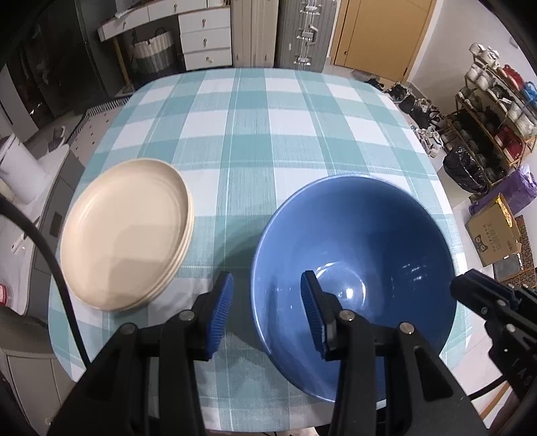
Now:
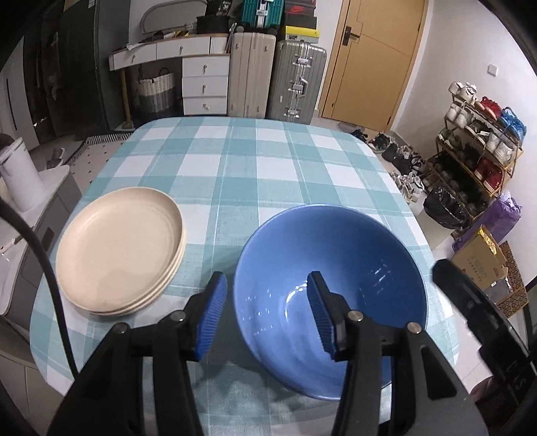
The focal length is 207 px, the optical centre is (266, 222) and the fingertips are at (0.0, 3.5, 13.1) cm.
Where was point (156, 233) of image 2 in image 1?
[161, 209]
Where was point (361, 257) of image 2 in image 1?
[388, 231]
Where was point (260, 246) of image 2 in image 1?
[279, 230]
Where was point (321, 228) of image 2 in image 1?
[346, 202]
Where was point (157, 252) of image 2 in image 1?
[163, 231]
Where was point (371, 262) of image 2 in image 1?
[397, 236]
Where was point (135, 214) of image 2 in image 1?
[137, 189]
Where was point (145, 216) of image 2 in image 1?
[147, 190]
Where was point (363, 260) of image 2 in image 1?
[389, 234]
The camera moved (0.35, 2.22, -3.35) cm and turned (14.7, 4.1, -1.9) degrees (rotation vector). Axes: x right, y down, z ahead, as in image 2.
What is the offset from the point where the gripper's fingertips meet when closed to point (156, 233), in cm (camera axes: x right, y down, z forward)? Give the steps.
Same point in image 1: (161, 209)
Lens distortion: too large to triangulate
Estimated depth: about 24.8 cm
Right of the camera: about -14.8 cm
Down from the camera: about 1.4 cm
From the fingertips = (right, down, depth) - fingertips = (-14.8, 1.4, 24.8) - (0.0, 3.5, 13.1) = (-14.8, -2.1, 11.7) cm
Between the fingers? no
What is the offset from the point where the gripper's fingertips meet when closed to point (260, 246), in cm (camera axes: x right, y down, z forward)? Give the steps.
Same point in image 1: (279, 230)
Lens distortion: small
With the camera's turn undone = (279, 230) rotated by (-14.7, -4.1, 1.9) degrees = (263, 285)
Shift in y = 285 - 246 = 39 px
Pixels from centre = 285 - 222 = 63 px
Depth = (focal length * move down - pixels from centre * move ahead) / shift = (207 * 2.22 - 63 * (-3.35)) / 39 = (459.54 - (-211.05)) / 39 = 670.59 / 39 = 17.2 cm
Right of the camera = (x - centre x) * depth / focal length = (260 - 266) * 17.2 / 207 = -0.5 cm
Down from the camera = (y - centre y) * depth / focal length = (246 - 222) * 17.2 / 207 = 2.0 cm
From the fingertips = (right, down, depth) - fingertips = (-0.5, 2.0, 17.2) - (0.0, 3.5, 13.1) = (-0.5, -1.5, 4.1) cm
Between the fingers? no
